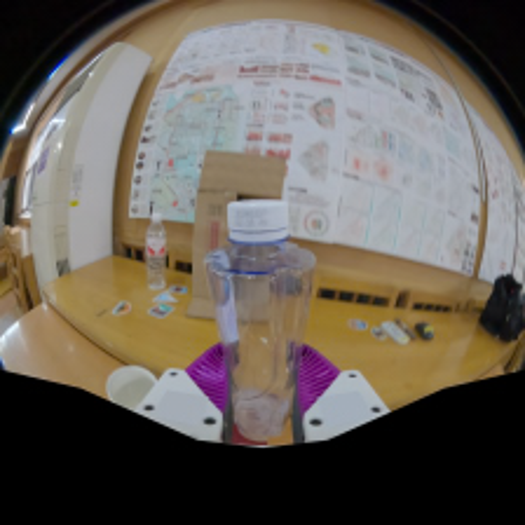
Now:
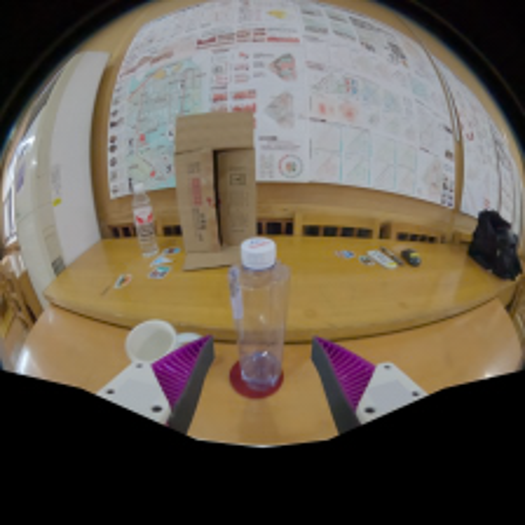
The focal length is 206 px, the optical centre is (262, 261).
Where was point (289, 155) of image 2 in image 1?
[316, 211]
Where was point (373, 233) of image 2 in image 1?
[390, 301]
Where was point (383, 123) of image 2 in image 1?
[415, 184]
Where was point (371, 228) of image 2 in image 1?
[388, 296]
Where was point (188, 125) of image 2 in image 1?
[217, 162]
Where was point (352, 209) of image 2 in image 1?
[372, 276]
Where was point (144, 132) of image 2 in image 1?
[173, 157]
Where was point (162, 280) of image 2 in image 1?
[162, 320]
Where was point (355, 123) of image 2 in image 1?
[387, 182]
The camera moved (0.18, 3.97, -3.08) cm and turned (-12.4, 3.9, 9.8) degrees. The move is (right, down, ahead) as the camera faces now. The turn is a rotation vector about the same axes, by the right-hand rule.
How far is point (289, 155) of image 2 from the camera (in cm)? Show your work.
In image 1: (316, 211)
Lens distortion: too large to triangulate
Depth: about 63.9 cm
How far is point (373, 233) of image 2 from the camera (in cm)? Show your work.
In image 1: (390, 301)
Lens distortion: too large to triangulate
Depth: about 73.6 cm
